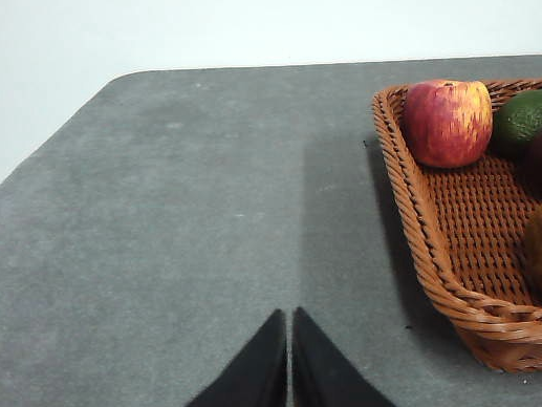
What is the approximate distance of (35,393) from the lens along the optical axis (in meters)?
0.247

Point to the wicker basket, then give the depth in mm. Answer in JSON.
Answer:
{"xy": [439, 272], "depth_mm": 216}

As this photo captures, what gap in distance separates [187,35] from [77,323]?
515 millimetres

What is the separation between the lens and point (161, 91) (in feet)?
2.119

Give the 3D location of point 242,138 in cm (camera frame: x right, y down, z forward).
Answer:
(-2.9, -6.7, 49.6)

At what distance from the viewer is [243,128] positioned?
51.8 cm

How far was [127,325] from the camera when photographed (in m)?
0.283

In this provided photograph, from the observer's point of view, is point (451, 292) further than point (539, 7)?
No

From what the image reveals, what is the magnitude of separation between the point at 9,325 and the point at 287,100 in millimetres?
397

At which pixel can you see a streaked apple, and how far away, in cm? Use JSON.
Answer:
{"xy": [449, 123], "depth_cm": 35.7}

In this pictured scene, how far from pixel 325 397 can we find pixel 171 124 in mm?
490

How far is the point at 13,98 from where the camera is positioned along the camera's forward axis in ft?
2.492

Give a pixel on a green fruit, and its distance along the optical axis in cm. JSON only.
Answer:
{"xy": [539, 113], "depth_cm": 36.6}

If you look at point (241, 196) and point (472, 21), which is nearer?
point (241, 196)

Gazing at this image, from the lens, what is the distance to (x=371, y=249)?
1.072 feet

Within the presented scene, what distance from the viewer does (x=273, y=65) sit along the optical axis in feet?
2.334

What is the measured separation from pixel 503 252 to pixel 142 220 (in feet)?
0.856

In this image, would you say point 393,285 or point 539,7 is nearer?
point 393,285

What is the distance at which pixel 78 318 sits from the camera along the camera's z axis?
291mm

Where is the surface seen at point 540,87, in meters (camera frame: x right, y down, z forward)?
(0.237, -0.102, 0.413)
